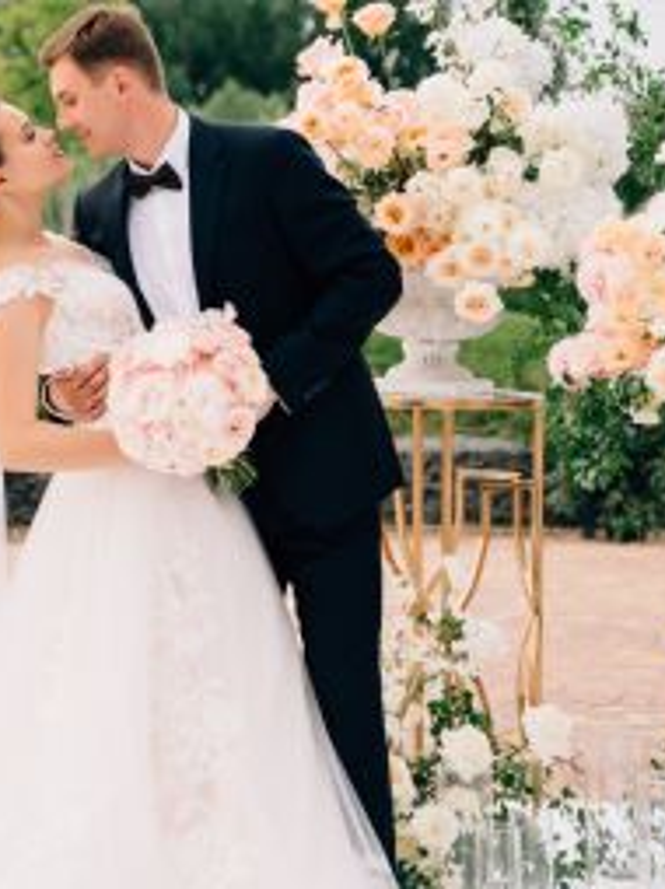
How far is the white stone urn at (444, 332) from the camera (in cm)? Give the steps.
Endpoints: (415, 270), (415, 394)
Actual span ≈ 28.8 cm
Span in the image = 394 - 270 = 124 px
Focal length ≈ 2370 px
Distance from the camera = focal length · actual span / span in the image = 2370 · 28.8 / 124 = 550.5 cm
